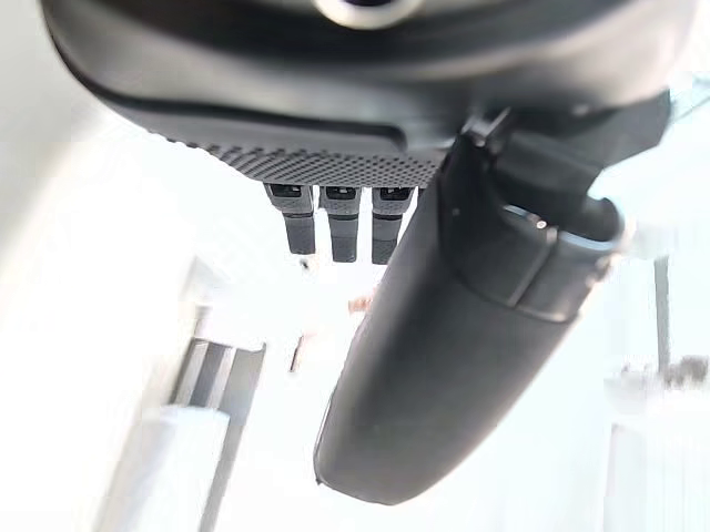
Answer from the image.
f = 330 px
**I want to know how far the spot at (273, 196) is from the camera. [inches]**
approx. 4.7 in

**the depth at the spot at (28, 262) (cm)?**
approx. 7.2 cm

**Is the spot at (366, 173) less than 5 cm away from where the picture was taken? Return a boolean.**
false

